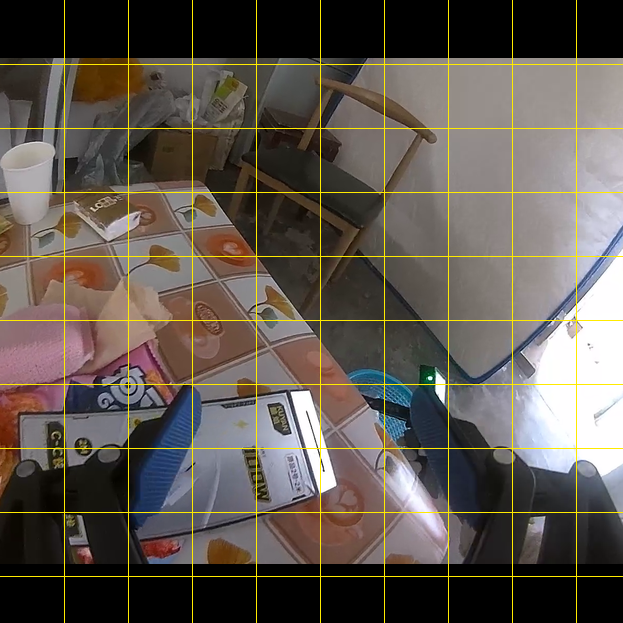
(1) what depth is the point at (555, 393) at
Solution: 156 centimeters
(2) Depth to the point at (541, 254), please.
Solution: 94 centimeters
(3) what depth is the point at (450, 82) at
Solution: 103 centimeters
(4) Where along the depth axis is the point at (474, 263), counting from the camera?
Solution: 114 centimeters
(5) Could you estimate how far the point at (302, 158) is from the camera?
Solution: 96 centimeters
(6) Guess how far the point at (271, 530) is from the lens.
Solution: 18 centimeters
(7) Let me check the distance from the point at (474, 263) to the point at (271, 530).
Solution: 121 centimeters
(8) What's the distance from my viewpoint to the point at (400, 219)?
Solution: 134 centimeters
